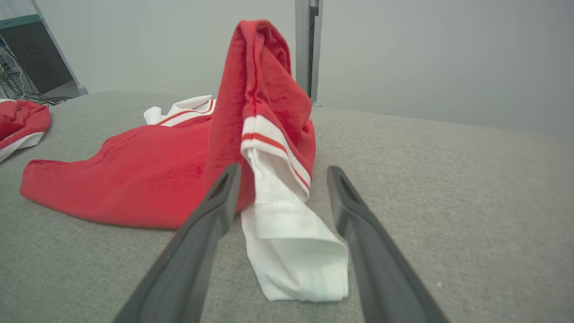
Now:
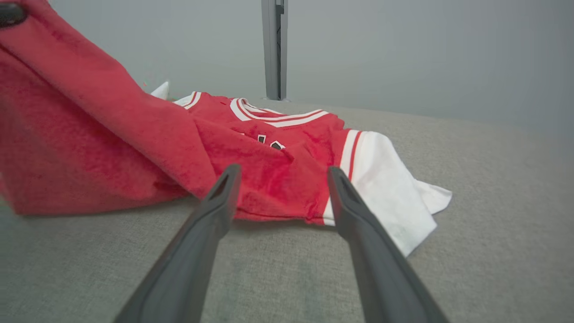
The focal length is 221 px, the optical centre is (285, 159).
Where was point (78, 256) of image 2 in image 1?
[119, 275]
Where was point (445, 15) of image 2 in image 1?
[496, 14]
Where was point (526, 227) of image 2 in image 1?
out of view
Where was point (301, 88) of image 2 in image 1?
[332, 92]
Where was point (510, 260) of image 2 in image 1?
out of view
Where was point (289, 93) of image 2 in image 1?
[320, 98]
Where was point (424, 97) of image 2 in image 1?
[469, 103]
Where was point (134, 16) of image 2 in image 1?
[169, 21]
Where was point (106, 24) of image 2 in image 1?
[143, 29]
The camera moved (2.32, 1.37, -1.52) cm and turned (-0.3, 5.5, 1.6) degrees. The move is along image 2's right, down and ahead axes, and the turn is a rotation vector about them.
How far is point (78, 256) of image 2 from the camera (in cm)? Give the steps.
In image 1: (119, 275)
Lens distortion: too large to triangulate
Estimated depth ≈ 15.9 cm
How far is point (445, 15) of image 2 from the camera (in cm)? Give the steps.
In image 1: (496, 14)
Lens distortion: too large to triangulate
Estimated depth ≈ 47.4 cm
